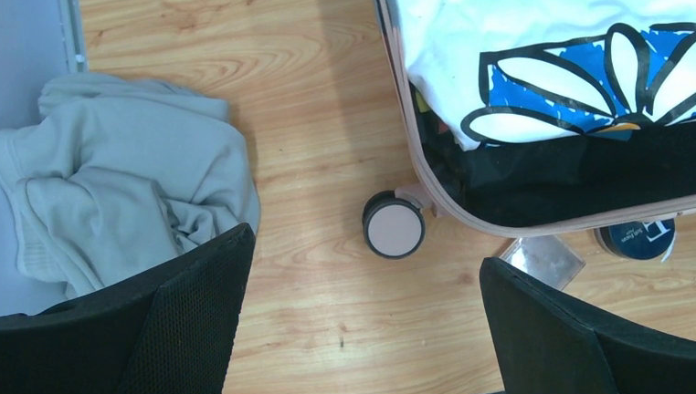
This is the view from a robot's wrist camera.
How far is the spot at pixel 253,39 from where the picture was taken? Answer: Around 0.42 m.
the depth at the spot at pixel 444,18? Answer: Around 0.30 m.
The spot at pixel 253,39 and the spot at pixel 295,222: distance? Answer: Around 0.20 m.
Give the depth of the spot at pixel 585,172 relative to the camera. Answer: Around 0.35 m.
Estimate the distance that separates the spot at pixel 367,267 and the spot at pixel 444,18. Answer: Around 0.23 m.
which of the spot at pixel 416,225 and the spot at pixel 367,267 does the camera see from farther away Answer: The spot at pixel 367,267.
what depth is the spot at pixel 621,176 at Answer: Around 0.34 m.
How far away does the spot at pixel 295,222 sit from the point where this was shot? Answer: Around 0.40 m.
